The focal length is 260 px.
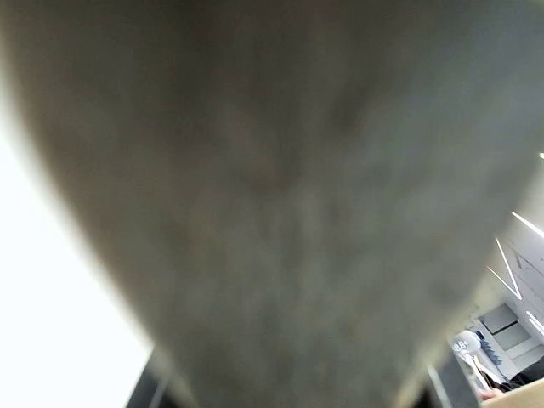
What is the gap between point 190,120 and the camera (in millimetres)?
40

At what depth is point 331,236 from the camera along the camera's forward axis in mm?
64

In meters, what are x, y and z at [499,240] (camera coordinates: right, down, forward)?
(0.049, 0.005, 0.058)

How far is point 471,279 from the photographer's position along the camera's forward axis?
2.47 inches

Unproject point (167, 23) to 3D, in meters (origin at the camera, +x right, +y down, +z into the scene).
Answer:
(-0.017, -0.028, 0.038)

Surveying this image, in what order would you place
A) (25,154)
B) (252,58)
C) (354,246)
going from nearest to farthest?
(252,58)
(354,246)
(25,154)

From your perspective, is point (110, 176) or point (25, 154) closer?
point (110, 176)

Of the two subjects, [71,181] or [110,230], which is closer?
[110,230]

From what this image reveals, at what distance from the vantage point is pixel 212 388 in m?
0.058

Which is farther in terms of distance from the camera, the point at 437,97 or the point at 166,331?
the point at 166,331

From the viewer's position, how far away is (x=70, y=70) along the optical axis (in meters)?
0.068

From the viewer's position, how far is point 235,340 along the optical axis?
0.074 metres

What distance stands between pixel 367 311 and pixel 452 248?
0.026 meters

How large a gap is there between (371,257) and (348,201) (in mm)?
17

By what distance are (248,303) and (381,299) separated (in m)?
0.039

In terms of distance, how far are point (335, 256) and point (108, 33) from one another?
6.4 cm

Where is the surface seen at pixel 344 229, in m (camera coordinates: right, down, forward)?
(0.015, 0.003, 0.062)

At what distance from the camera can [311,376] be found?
2.83 inches

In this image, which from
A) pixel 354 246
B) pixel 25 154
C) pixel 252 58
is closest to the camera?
pixel 252 58

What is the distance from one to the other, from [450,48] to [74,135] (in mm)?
87

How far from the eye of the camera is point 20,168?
20.7cm

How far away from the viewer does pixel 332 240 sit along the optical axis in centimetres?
6.5

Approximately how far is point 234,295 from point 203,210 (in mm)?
28
